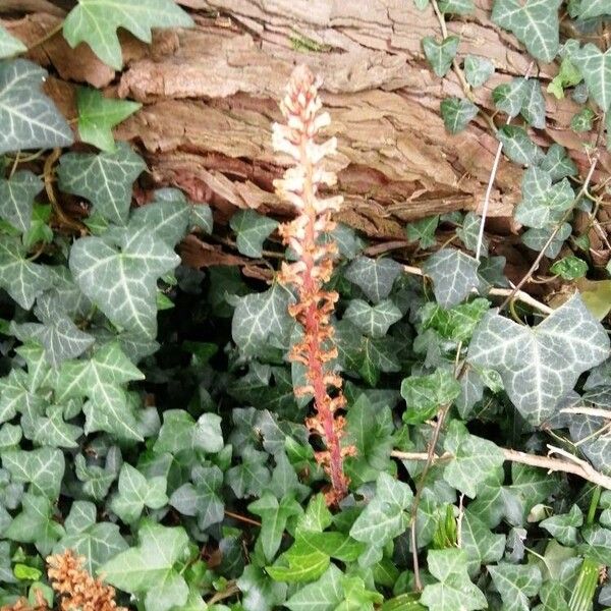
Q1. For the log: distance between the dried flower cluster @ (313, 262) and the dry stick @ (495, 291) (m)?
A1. 0.230 meters

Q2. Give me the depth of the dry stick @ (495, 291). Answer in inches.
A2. 33.0 inches

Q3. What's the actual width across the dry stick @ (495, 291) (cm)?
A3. 0.5 centimeters

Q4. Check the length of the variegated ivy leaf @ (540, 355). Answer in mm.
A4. 99 millimeters

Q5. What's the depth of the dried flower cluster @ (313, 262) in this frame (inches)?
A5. 26.0 inches

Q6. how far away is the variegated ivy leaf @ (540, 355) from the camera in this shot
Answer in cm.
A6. 75.4 centimeters

